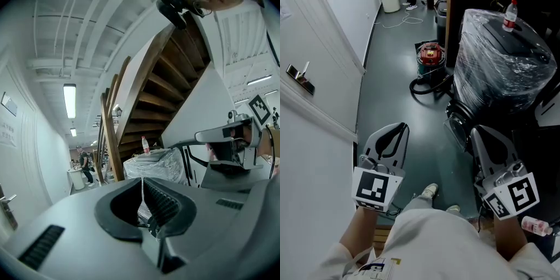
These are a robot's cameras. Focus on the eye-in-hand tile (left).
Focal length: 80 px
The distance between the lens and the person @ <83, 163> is 2757 millimeters.
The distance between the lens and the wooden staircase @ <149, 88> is 992 millimeters.
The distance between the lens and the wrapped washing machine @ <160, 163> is 716 millimeters.
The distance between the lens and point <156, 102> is 1177 millimeters.
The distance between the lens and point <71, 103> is 1181 millimeters.
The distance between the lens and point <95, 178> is 3293 millimeters.
